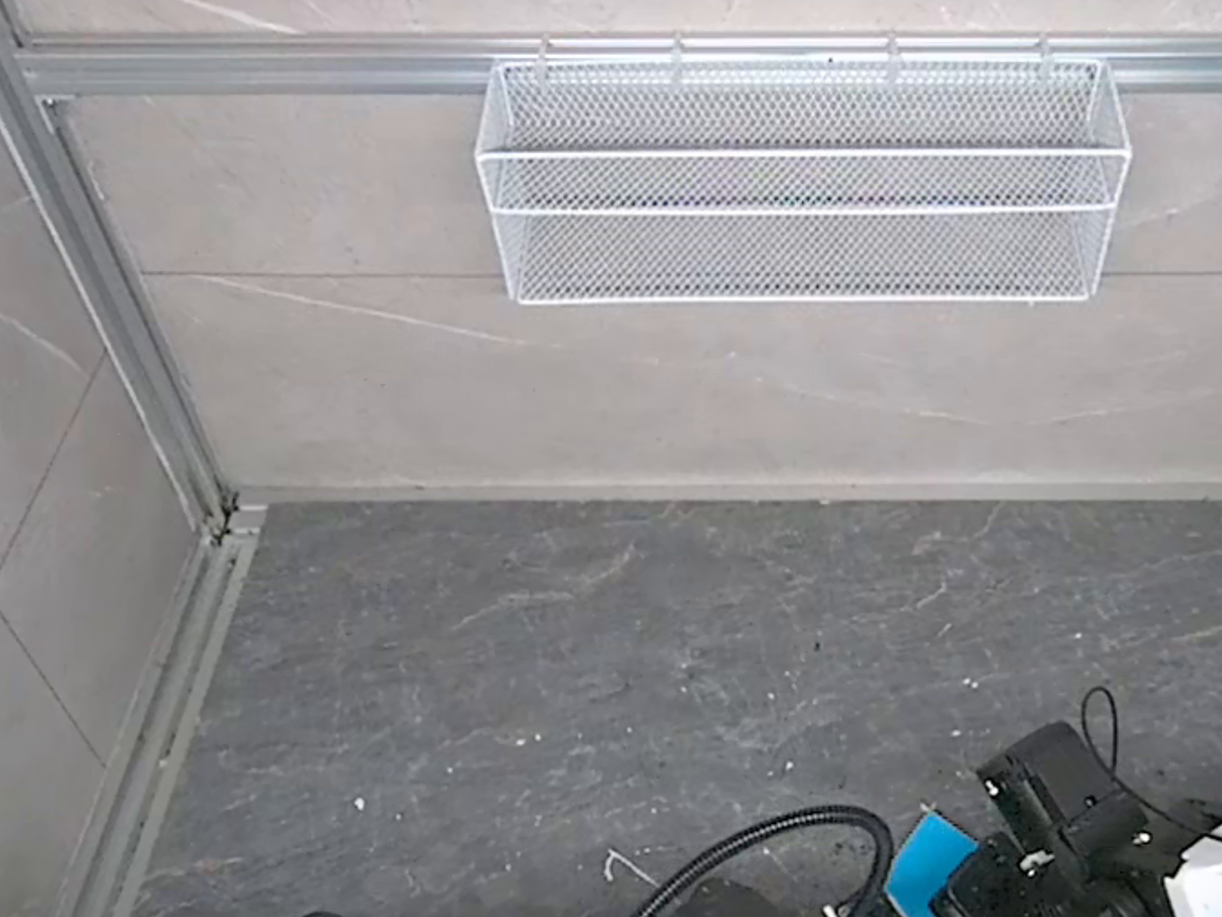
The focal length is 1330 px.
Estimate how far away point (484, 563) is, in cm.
118.5
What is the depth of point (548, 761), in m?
1.05
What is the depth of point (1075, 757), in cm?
75.2
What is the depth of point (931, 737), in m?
1.07
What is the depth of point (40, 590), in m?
1.00
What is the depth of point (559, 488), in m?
1.27
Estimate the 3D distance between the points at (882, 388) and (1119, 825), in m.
0.55
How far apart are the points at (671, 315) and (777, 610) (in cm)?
26.8
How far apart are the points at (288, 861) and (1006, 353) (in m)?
0.71
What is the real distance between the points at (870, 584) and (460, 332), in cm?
41.4
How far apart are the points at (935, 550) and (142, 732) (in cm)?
70.2
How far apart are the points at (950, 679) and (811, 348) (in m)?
0.31
